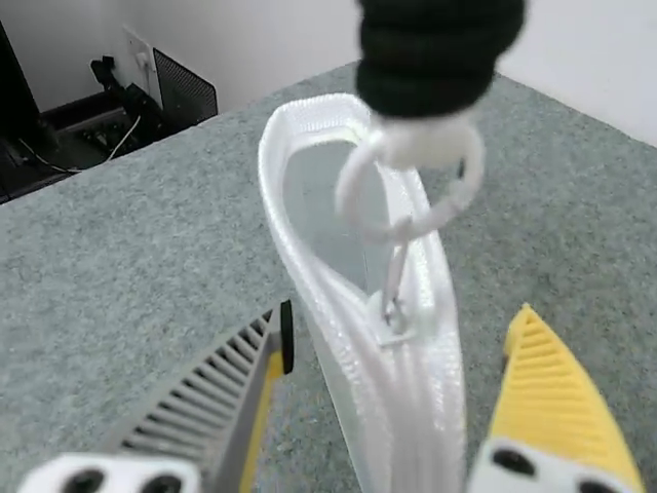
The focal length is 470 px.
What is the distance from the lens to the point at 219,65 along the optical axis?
115.0 cm

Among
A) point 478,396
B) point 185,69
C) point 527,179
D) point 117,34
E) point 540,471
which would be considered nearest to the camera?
point 540,471

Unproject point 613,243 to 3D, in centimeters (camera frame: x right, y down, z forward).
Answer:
(26.4, 0.2, 41.9)

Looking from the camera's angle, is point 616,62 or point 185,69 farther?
point 185,69

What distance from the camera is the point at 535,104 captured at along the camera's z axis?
0.57 m

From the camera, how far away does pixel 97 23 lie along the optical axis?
1.42m

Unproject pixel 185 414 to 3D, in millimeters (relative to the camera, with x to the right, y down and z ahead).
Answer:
(-25, 32, 88)

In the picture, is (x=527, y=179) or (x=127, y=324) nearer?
(x=127, y=324)

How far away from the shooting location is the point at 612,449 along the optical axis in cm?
8.1

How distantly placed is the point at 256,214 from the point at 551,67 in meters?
0.44

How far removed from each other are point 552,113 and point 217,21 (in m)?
0.80

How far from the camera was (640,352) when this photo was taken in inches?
13.53

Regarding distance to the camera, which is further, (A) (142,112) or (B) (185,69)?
(A) (142,112)

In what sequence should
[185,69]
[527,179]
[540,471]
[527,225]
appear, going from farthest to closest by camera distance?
[185,69] > [527,179] > [527,225] > [540,471]

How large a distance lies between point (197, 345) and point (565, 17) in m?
0.56

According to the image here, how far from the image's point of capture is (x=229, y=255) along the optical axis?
1.236 ft

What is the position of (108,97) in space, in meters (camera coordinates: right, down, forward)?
(-0.704, -0.485, 1.577)

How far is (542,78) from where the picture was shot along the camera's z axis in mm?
605

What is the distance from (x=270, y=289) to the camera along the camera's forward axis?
35.7 centimetres

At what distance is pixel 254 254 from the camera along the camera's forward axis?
1.244ft

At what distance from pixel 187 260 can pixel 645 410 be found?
34.3 cm

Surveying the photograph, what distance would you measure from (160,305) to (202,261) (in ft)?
0.16

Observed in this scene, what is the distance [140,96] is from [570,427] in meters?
1.59
